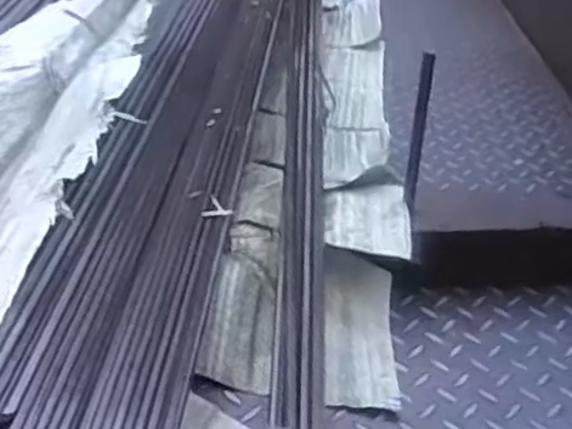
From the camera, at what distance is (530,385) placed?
0.882 meters

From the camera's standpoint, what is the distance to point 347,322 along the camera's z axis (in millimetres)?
943

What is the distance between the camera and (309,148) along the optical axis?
3.479 ft

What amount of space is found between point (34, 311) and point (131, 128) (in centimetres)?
29.5

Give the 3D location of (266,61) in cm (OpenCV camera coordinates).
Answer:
(-3.4, -26.6, 136.4)

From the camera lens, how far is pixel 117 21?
1.271 m

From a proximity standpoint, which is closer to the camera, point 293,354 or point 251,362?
point 293,354

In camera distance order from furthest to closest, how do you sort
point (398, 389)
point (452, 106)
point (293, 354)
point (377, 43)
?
point (377, 43)
point (452, 106)
point (398, 389)
point (293, 354)

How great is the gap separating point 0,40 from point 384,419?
0.702 metres

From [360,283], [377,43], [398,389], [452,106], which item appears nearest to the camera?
[398,389]

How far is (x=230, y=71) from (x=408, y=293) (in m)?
0.446

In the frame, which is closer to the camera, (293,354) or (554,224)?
(293,354)

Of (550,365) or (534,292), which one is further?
(534,292)

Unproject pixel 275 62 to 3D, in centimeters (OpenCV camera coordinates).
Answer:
(-1.9, -26.6, 137.5)

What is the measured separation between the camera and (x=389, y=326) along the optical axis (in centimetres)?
95.2

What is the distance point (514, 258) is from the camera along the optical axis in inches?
38.82

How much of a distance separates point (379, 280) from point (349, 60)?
716mm

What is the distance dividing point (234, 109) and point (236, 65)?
0.433 feet

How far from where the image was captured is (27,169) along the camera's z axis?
866 millimetres

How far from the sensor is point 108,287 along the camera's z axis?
0.747 metres

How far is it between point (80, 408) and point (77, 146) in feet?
0.994

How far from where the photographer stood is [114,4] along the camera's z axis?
4.345 feet

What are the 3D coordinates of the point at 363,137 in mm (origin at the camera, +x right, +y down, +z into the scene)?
(128, -126, 1291)
